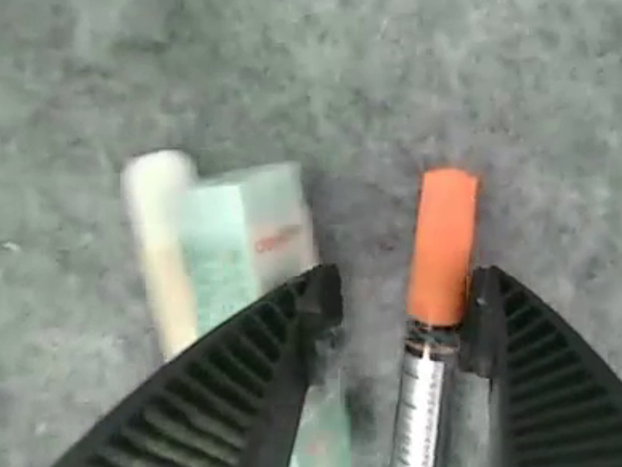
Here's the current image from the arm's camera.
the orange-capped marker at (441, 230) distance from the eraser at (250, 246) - 3.2 cm
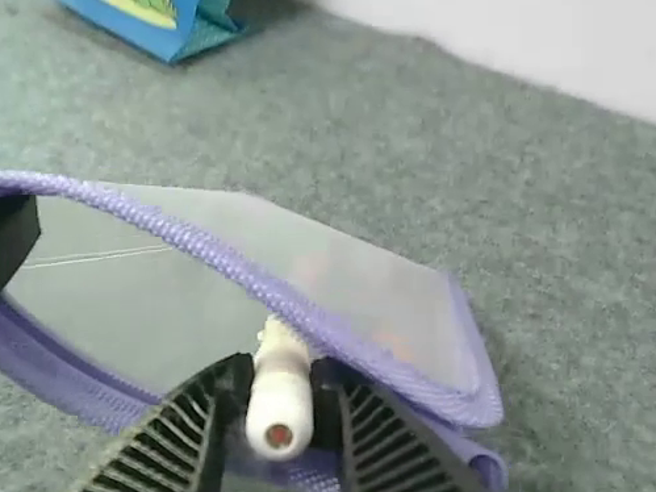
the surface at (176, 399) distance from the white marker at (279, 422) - 2.0 cm
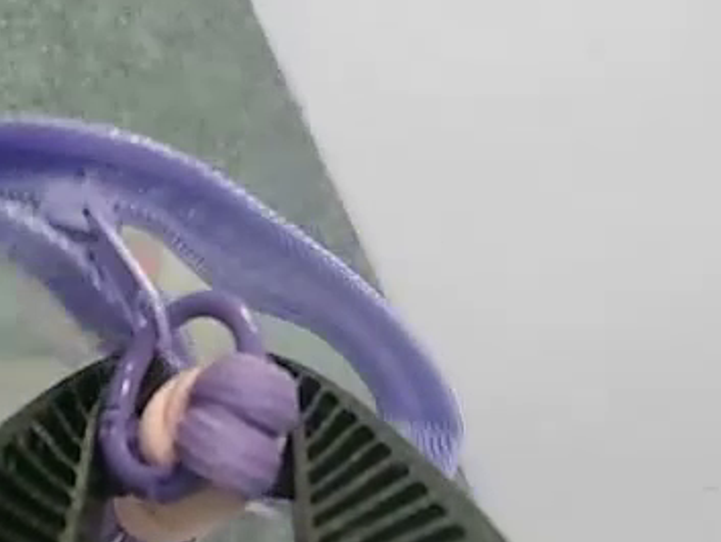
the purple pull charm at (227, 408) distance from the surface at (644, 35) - 43.5 cm
